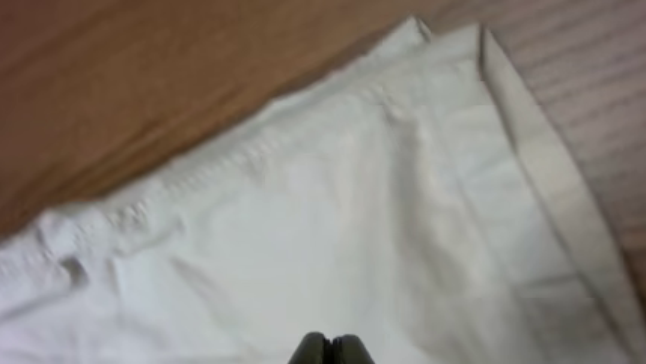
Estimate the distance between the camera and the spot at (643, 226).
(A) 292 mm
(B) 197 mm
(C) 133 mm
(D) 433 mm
(B)
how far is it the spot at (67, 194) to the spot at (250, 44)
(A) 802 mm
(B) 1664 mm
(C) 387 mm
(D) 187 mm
(D)
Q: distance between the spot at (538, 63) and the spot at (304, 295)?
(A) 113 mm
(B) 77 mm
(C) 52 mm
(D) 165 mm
(D)
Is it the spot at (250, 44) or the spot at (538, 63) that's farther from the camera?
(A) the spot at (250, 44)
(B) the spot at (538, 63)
(A)
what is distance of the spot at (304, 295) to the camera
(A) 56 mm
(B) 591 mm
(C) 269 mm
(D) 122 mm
(C)
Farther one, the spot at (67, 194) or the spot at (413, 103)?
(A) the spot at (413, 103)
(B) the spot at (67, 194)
(B)
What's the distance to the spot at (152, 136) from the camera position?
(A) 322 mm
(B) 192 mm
(A)
